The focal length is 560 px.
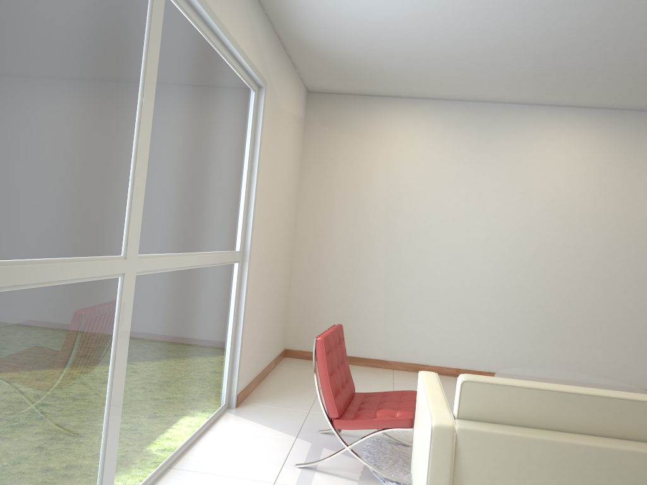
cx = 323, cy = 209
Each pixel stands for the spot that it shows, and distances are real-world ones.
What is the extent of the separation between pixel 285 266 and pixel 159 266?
3370 millimetres

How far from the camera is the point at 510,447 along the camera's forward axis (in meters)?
2.19

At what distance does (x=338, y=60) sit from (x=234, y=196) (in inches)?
80.2

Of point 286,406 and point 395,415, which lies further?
point 286,406

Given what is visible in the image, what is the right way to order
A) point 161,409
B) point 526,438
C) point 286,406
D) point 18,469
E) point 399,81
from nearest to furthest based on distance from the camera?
1. point 18,469
2. point 526,438
3. point 161,409
4. point 286,406
5. point 399,81

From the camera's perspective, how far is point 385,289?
6.53 m

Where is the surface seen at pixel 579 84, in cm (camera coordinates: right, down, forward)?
(256, -125, 559)

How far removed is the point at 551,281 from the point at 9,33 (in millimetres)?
5958

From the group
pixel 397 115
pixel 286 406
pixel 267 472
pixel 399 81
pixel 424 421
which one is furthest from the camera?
pixel 397 115

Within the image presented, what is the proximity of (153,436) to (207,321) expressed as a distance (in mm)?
921

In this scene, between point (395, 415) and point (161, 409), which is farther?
point (395, 415)

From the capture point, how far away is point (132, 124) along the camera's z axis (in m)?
2.54

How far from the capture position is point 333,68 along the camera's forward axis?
5.78 metres

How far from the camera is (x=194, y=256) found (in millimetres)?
3466

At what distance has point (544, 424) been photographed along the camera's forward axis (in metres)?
2.27

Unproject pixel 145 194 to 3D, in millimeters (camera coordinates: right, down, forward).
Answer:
(-871, -75, 2728)

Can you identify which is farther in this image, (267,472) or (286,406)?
(286,406)

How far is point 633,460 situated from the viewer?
2138 millimetres

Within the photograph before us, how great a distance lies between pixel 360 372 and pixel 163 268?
3.73 metres

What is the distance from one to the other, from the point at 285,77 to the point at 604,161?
3740 millimetres

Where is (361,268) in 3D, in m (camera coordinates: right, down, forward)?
(0.45, 0.70, 6.58)

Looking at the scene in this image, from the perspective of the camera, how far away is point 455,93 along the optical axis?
6294 millimetres

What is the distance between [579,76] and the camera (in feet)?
17.5
